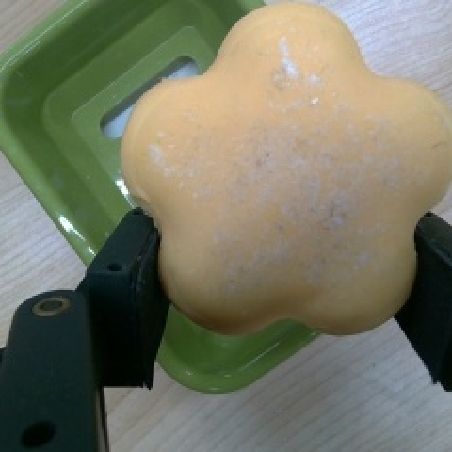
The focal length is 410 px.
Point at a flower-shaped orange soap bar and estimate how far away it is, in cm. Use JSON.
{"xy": [292, 151], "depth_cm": 7.4}
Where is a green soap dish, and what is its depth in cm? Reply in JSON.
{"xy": [66, 80], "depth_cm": 14.3}
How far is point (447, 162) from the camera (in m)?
0.078
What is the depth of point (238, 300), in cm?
7.8
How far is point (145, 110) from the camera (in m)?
0.079
